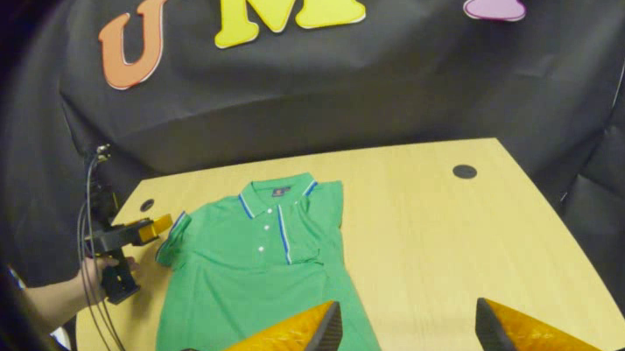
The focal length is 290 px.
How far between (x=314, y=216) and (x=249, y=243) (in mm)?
136

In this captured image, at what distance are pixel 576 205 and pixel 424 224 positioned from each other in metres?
0.695

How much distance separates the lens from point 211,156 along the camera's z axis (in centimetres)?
80.9

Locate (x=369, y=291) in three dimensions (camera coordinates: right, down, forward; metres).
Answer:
(0.070, 0.182, 0.352)

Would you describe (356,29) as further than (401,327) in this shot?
Yes

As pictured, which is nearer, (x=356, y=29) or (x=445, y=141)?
(x=356, y=29)

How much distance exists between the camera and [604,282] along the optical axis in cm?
47.2

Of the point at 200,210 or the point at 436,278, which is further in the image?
the point at 200,210

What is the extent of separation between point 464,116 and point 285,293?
60.7 centimetres

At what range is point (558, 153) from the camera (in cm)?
58.1

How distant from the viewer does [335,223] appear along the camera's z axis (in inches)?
19.32

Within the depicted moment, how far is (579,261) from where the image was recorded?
9.95 inches

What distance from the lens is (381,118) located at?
0.664 m

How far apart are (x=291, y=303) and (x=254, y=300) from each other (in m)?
0.064

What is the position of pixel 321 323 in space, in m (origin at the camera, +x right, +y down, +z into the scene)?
(-0.001, 0.078, 0.117)

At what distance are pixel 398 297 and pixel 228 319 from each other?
0.259m

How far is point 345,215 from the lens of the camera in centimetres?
50.9

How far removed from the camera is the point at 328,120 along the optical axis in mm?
688

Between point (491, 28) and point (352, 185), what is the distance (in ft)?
1.698

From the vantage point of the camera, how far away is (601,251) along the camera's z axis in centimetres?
49.9

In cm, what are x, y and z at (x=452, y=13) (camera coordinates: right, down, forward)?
(26.1, -41.3, 46.3)
